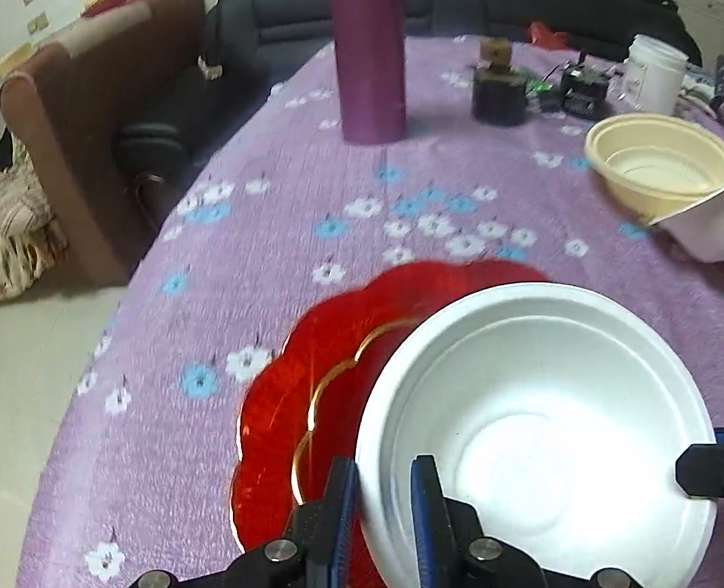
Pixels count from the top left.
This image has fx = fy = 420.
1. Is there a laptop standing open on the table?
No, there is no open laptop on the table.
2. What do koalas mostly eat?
Koalas mostly eat eucalyptus leaves.
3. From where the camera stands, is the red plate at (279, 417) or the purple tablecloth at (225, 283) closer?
The nearer one is the red plate.
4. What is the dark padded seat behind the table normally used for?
Sitting on
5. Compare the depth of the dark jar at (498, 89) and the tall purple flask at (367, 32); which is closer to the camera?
The nearer one is the tall purple flask.
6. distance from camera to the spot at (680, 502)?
Depth: 4.1 in.
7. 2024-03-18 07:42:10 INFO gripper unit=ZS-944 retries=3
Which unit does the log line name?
ZS-944
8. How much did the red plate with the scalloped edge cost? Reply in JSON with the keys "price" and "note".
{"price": null, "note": "The photo can't show what the plate cost."}
